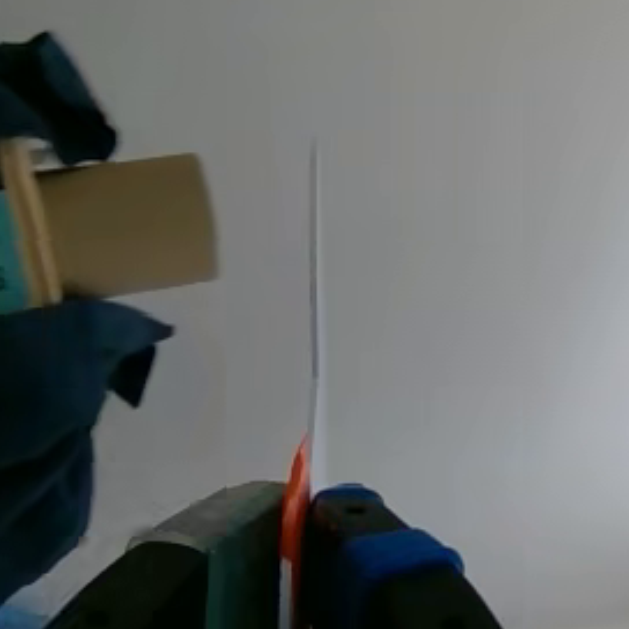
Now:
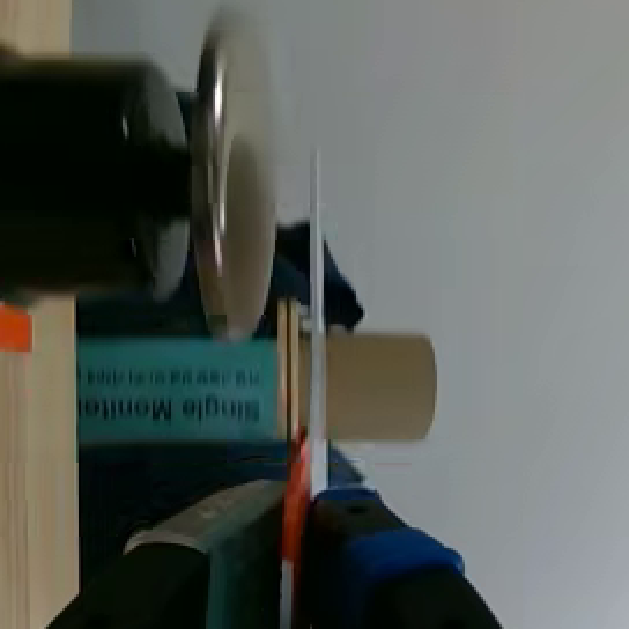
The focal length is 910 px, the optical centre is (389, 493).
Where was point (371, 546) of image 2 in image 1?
on the gripper
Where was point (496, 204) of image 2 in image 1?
out of view
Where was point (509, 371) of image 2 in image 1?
[349, 174]
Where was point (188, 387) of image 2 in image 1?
out of view
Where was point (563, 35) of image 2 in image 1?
out of view
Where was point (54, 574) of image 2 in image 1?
out of view
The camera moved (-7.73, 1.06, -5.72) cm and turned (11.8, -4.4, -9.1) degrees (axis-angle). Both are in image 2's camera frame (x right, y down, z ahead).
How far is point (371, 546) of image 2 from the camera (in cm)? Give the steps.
In image 1: it moves with the camera, so can't triangulate
Estimated depth ~ 10.5 cm
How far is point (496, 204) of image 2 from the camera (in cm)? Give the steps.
In image 1: out of view, so can't triangulate
Estimated depth ~ 98.5 cm
